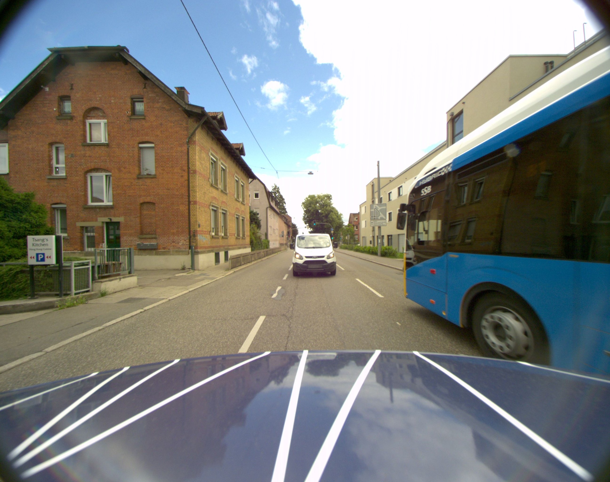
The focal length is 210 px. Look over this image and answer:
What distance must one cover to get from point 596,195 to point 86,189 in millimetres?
18182

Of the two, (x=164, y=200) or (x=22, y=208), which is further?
(x=164, y=200)

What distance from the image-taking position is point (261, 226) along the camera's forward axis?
2909cm

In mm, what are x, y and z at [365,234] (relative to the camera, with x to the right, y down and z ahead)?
(12079, -1759, 43946)

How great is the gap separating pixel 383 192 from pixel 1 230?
34913mm

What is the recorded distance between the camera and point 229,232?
659 inches

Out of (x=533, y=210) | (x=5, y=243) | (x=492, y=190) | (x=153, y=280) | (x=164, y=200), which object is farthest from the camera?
(x=164, y=200)

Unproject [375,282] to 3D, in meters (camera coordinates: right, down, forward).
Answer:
(2.80, 1.59, 8.64)

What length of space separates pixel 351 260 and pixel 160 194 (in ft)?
47.5

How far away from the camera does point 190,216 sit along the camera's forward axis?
11.7 metres

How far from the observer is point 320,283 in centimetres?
848

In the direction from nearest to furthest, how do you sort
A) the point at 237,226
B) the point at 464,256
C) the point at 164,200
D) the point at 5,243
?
the point at 464,256 → the point at 5,243 → the point at 164,200 → the point at 237,226

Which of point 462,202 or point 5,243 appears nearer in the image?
point 462,202

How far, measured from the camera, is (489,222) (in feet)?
8.43

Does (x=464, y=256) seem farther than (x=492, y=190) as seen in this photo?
Yes

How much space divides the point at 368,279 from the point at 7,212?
12.5m

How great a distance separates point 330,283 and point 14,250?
388 inches

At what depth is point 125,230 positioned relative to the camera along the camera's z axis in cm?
1177

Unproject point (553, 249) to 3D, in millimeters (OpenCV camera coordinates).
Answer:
(2665, 67, 2304)

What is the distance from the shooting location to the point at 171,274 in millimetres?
11130

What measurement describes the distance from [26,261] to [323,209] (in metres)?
65.0

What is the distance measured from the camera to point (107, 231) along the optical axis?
472 inches

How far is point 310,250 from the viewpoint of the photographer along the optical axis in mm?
9491
